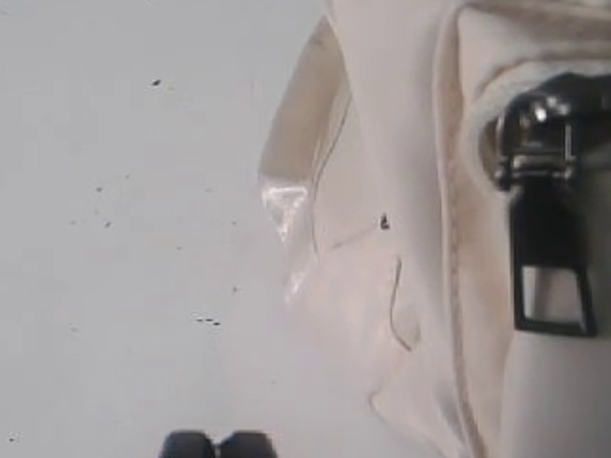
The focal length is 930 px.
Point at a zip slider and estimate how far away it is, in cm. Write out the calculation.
Position in the image: (571, 113)
Edges: (552, 334), (562, 75)
Size in the image = √((562 - 552)² + (334 - 75)²) = 259 px
Actual size ≈ 2.9 cm
Depth = focal length × actual size / size in the image = 930 × 2.9 / 259 = 10.4 cm
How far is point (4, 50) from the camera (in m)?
0.452
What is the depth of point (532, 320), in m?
0.109
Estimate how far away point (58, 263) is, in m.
0.327
